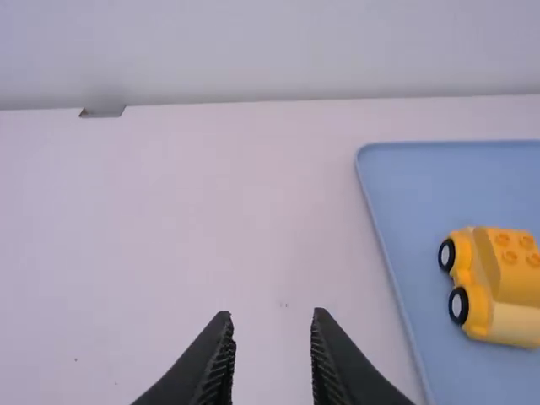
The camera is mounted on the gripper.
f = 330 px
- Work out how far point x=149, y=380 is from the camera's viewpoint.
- 237 mm or so.
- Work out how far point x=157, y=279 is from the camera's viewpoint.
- 295 mm or so.
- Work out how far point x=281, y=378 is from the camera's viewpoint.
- 236 mm or so.
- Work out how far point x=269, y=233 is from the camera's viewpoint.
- 330 mm or so.
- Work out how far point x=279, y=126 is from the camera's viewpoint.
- 465 mm or so.
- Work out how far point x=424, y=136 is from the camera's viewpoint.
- 441 mm or so.
